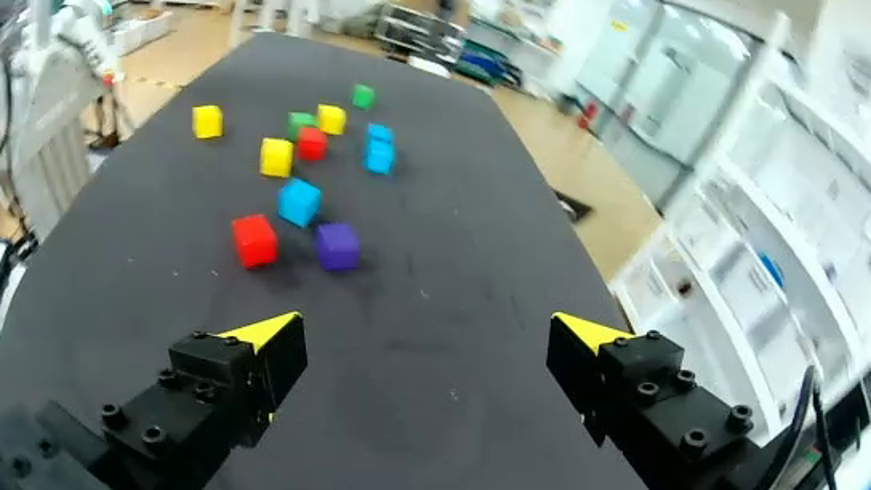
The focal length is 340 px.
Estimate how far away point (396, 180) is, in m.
0.440
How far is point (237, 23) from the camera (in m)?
2.019
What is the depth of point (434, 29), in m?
2.514
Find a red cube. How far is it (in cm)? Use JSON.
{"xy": [255, 237], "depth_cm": 25.1}
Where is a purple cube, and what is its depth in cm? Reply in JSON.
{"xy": [337, 244], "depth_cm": 28.3}
